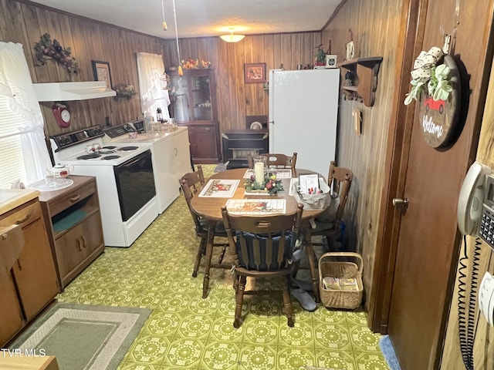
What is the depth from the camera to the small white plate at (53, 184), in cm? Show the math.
Edges: (27, 185), (72, 184)
Actual size across the view ~ 38.0 cm
Apparent size = sqrt((72 - 27)**2 + (185 - 184)**2) = 45 px
Focal length ~ 330 px
Distance = focal length * actual size / apparent size = 330 * 38.0 / 45 = 278.7 cm
